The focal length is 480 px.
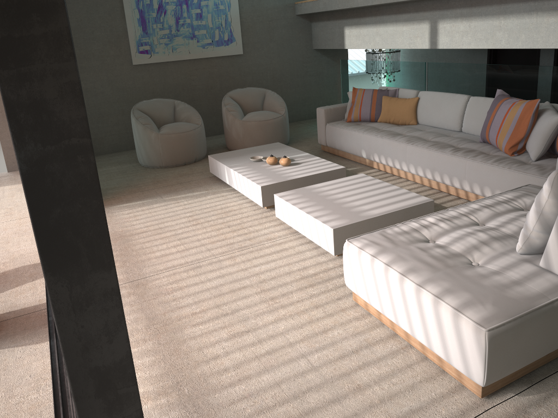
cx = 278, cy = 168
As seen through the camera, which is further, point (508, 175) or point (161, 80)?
point (161, 80)

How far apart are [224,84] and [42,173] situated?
6969 millimetres

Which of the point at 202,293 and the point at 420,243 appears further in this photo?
the point at 202,293

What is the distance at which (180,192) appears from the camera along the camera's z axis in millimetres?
5058

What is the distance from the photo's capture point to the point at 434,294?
213cm

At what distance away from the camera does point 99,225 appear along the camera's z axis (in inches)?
35.0

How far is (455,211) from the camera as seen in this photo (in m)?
2.96

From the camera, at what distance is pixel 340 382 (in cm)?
219

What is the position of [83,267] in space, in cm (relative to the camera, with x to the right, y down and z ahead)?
(-36, 18, 89)

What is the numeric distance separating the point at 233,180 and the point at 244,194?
28 centimetres

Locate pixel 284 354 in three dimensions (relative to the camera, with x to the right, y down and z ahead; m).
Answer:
(0.03, 0.93, 2.41)

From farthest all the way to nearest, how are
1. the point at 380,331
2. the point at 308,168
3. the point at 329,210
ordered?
1. the point at 308,168
2. the point at 329,210
3. the point at 380,331

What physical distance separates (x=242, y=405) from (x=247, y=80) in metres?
6.23

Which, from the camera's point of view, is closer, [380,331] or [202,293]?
[380,331]

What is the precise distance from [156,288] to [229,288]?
1.62 ft

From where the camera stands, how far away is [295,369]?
230 cm

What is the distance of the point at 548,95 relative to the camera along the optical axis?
513 centimetres

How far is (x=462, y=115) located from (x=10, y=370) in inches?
174

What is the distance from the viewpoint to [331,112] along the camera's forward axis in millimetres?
6023

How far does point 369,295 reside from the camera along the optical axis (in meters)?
2.56

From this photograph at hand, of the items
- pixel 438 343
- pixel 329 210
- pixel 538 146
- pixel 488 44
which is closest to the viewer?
pixel 438 343

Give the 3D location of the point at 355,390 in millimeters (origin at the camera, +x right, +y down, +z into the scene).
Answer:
(337, 985, 2135)

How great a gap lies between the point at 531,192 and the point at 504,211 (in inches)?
16.4
